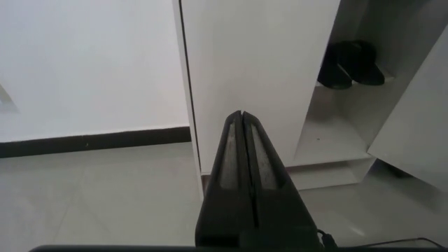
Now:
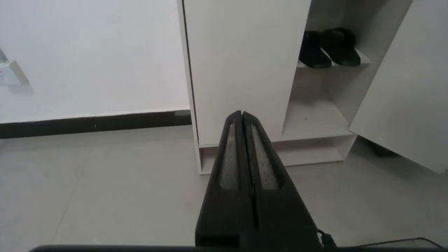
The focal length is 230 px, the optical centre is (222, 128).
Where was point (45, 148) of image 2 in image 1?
[32, 170]
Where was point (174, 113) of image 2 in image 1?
[173, 130]
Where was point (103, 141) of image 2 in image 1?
[96, 162]
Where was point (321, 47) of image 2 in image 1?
[338, 63]
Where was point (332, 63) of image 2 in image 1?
[352, 82]
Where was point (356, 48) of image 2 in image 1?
[377, 64]
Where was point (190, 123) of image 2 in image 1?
[189, 140]
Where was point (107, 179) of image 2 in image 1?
[99, 207]
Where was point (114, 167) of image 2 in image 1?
[107, 193]
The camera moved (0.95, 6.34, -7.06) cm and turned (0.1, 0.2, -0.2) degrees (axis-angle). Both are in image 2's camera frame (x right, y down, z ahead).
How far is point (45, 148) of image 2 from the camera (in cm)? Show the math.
Match in image 1: (32, 170)
Lens distortion: small
Corrected for the turn = (32, 170) rotated by (-0.1, -0.2, 0.2) degrees = (30, 170)
Disparity in y = 170 - 148 = 22 px
Pixels from centre = 170 - 128 = 42 px
Depth = (focal length × move down - pixels from centre × move ahead) / disparity = (230 × 6.34 - 42 × (-7.06)) / 22 = (1458.2 - (-296.52)) / 22 = 1754.72 / 22 = 79.8 cm
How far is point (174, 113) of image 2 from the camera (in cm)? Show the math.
Match in image 1: (173, 130)
Lens distortion: small
Corrected for the turn = (173, 130) rotated by (-0.1, -0.2, 0.2) degrees = (172, 130)
Disparity in y = 130 - 113 = 17 px
Pixels from centre = 130 - 128 = 2 px
Depth = (focal length × move down - pixels from centre × move ahead) / disparity = (230 × 6.34 - 2 × (-7.06)) / 17 = (1458.2 - (-14.12)) / 17 = 1472.32 / 17 = 86.6 cm
